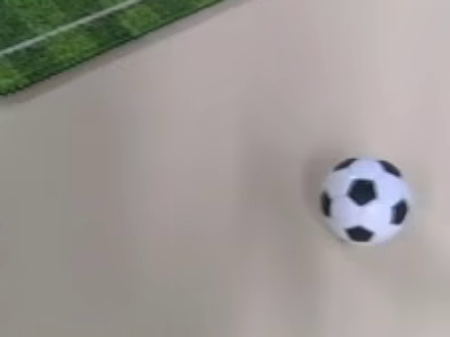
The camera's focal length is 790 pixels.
**Where should a highlight box go to cover the soccer ball, right or left?**
right

**Which way does the soccer ball travel if it's shoved outward, away from the photo's middle, left or right?**
right

